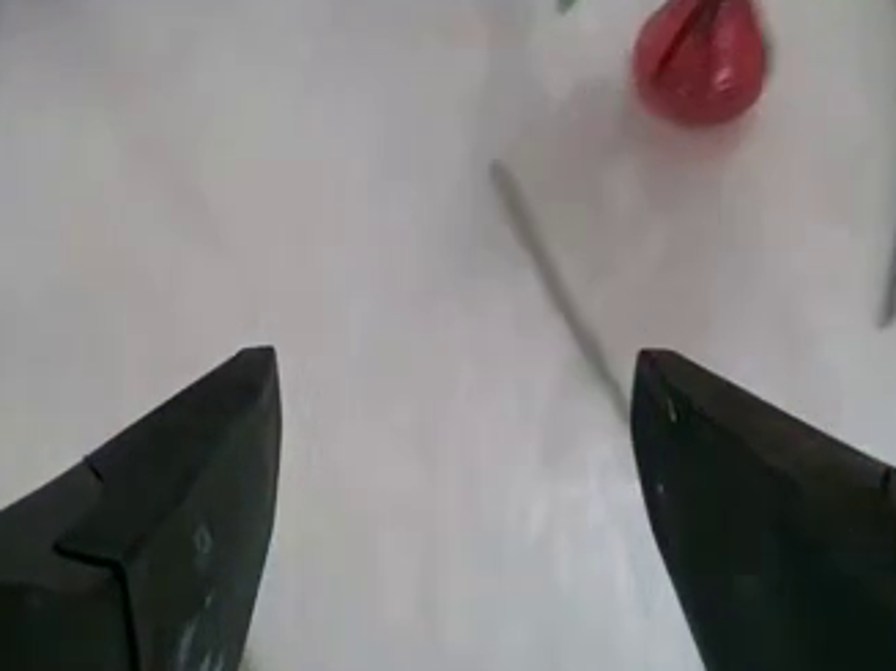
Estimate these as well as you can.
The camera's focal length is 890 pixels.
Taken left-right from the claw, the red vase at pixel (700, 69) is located 15 centimeters to the right.
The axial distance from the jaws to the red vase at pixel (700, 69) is 34 centimeters.
